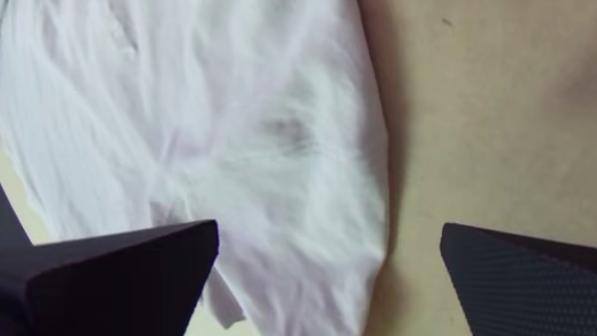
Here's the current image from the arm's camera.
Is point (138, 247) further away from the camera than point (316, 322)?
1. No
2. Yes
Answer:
1.
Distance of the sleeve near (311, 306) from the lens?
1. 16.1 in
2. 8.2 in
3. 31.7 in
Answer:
2.
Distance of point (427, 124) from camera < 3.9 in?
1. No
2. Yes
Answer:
1.
